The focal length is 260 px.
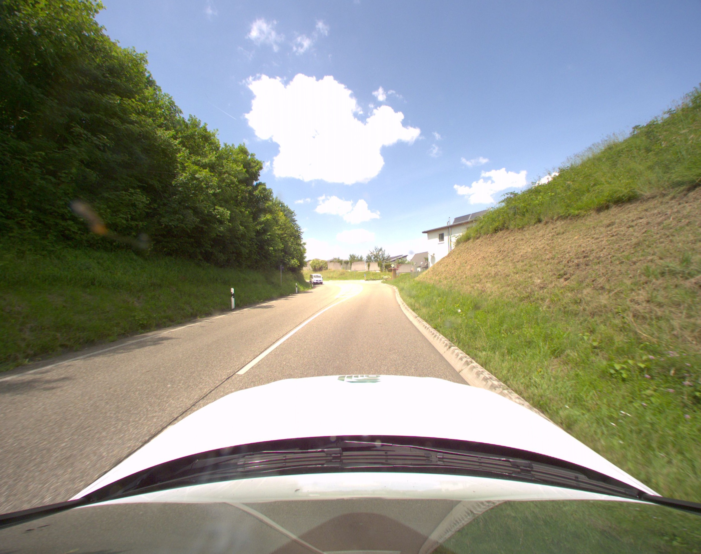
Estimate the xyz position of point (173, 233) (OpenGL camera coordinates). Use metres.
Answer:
(-9.08, 2.08, -13.07)

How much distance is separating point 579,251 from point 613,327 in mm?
3639

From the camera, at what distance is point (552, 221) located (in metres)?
9.73

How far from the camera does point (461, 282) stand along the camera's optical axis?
12156 mm

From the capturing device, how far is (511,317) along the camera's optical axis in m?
5.77

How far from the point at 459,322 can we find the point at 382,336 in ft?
6.30

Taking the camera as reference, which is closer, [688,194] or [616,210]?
[688,194]

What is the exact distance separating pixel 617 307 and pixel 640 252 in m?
1.69

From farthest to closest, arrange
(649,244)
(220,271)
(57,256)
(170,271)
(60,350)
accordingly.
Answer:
(220,271) → (170,271) → (57,256) → (60,350) → (649,244)

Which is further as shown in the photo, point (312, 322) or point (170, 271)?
point (170, 271)

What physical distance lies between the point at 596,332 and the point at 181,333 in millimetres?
8936

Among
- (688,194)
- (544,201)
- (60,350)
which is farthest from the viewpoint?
(544,201)

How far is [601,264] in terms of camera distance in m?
5.51

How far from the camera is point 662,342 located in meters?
2.93

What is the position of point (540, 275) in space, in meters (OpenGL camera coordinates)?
(4.97, 0.00, -7.04)

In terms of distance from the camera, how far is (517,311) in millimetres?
5883

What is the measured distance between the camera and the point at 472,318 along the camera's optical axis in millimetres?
7302

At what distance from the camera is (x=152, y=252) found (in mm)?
12699

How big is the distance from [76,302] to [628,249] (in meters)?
13.2

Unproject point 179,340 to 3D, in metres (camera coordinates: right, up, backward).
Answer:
(-4.25, -1.56, -6.34)

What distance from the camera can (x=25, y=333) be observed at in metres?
5.54

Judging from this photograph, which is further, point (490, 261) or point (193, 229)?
point (193, 229)

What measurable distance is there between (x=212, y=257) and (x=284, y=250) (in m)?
19.1
